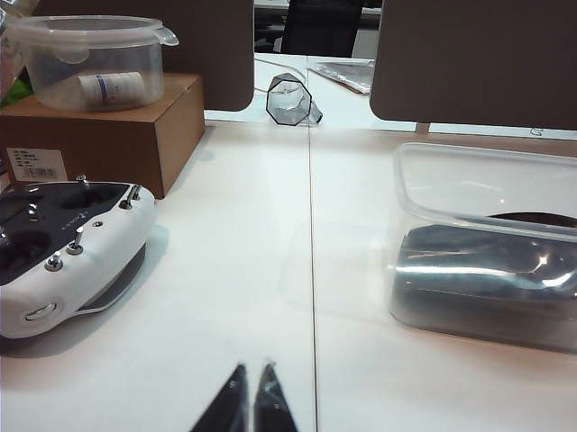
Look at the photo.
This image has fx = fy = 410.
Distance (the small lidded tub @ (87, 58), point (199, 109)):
21.8 cm
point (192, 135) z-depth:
57.6 cm
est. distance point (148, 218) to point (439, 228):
23.9 cm
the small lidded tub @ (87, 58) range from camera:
40.4 cm
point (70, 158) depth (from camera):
42.9 cm
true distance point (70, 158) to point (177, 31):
27.0 cm
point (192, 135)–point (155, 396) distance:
39.7 cm
